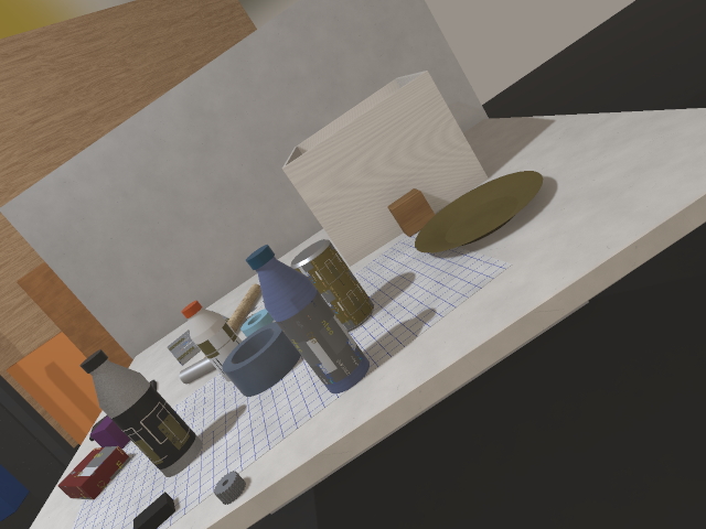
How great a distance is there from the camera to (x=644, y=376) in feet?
4.049

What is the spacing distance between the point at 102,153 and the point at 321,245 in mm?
853

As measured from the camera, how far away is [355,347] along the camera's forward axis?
2.007 feet

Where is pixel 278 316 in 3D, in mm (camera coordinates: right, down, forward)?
(-81, 57, 578)

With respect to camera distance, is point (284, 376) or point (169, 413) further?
point (284, 376)

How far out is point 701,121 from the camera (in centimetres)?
65.8

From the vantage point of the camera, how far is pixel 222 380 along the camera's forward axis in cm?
87.2

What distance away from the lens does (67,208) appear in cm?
131.9

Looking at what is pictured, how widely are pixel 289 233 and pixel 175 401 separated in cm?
60.4

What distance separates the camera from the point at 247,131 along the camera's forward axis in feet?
4.375

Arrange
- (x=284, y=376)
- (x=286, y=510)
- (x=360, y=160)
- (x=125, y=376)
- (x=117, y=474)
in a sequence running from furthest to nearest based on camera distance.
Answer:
(x=286, y=510), (x=360, y=160), (x=117, y=474), (x=284, y=376), (x=125, y=376)

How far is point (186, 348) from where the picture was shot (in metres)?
1.137

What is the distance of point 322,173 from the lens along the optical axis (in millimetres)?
939

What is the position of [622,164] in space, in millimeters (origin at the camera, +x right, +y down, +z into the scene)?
(349, -129, 684)

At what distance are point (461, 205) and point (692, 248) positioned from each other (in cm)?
103.0

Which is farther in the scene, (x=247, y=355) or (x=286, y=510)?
(x=286, y=510)

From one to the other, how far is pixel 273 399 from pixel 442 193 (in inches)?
19.13
